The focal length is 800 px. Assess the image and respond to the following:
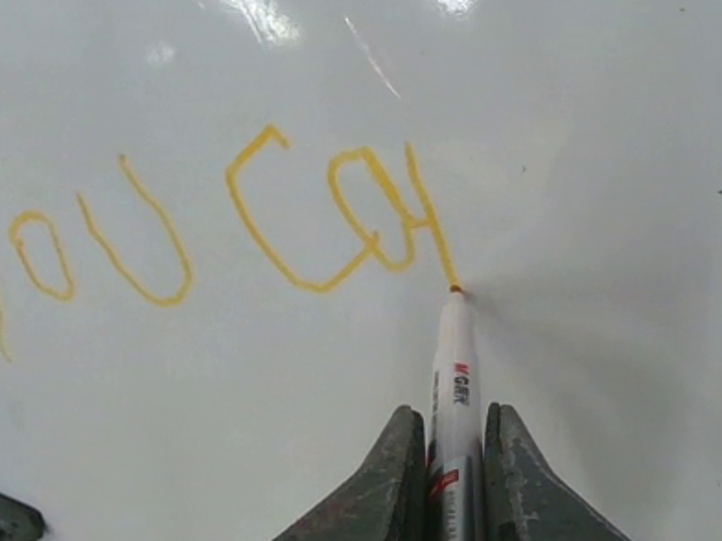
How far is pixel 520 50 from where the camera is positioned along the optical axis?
17.0 centimetres

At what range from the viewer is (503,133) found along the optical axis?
0.179 meters

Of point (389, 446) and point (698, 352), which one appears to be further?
point (698, 352)

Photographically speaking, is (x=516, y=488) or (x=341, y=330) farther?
(x=341, y=330)

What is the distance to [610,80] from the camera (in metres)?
0.164

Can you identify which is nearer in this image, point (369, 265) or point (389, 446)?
point (389, 446)

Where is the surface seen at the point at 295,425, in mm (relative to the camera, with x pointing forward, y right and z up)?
(252, -20, -49)

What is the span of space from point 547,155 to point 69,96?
130 mm

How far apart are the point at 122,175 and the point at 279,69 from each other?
0.062 m

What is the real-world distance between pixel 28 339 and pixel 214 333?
76mm

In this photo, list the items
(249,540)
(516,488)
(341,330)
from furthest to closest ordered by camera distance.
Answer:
(249,540) > (341,330) > (516,488)

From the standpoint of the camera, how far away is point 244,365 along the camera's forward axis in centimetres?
24.8

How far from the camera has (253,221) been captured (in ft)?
0.725

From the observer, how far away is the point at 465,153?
18.6 centimetres

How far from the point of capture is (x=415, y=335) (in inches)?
8.49

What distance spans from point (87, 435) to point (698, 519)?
0.686 feet

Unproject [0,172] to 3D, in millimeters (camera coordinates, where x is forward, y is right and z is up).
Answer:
(252, -103, 28)

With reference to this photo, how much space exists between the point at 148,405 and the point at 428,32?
162 millimetres

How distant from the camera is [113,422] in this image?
0.288 metres

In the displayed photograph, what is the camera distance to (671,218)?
17.1cm

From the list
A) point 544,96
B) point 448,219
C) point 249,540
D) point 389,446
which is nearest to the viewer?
point 389,446

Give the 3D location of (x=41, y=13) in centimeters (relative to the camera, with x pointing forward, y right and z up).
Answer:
(21.8, -7.9, 6.4)

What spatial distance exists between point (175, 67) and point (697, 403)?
0.155 meters
